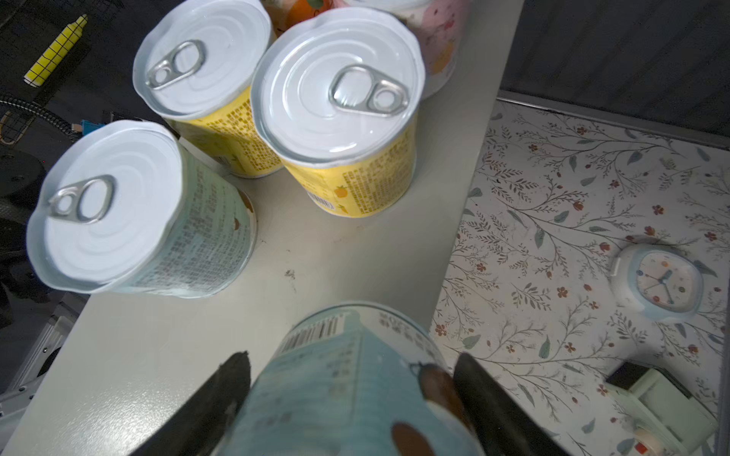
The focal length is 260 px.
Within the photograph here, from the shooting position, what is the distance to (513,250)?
45.8cm

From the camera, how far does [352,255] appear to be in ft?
0.488

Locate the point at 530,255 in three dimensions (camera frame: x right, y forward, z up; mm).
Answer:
(316, 451, -56)

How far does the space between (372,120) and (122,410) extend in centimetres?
20.2

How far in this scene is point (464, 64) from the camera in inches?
6.72

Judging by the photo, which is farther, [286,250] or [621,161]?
[621,161]

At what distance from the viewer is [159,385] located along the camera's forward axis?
5.78 inches

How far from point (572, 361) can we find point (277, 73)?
544mm

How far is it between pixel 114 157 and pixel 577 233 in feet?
1.988

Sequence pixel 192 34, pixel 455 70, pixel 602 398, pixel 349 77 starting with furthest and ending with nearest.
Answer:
pixel 602 398, pixel 455 70, pixel 192 34, pixel 349 77

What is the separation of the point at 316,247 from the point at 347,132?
7.4 cm

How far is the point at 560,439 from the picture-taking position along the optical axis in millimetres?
377

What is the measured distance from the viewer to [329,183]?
11.2 cm

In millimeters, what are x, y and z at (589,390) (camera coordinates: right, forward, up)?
(361, 386, -237)

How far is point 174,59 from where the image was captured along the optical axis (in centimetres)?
13.2

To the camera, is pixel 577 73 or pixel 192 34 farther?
pixel 577 73

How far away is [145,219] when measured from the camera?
10.8 cm
